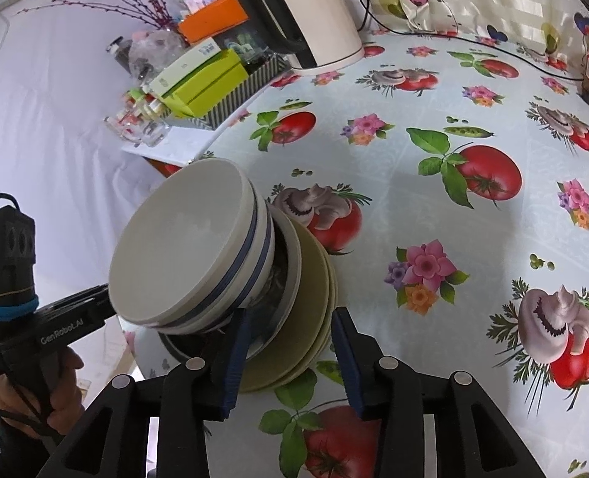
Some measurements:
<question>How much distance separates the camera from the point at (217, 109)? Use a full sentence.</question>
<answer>The point at (217, 109) appears at a camera distance of 409 mm.</answer>
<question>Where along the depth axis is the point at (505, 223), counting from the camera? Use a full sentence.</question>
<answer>The point at (505, 223) appears at a camera distance of 150 mm.</answer>
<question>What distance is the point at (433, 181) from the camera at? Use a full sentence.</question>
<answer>The point at (433, 181) appears at a camera distance of 196 mm.</answer>
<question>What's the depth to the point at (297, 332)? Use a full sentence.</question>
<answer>The distance between the camera and the point at (297, 332) comes out to 156 mm.</answer>
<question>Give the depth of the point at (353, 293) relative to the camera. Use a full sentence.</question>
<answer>Relative to the camera, the point at (353, 293) sits at a depth of 183 mm.</answer>
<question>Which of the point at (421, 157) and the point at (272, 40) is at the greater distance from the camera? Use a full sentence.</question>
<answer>In this photo, of the point at (421, 157) and the point at (272, 40), the more distant one is the point at (272, 40).</answer>
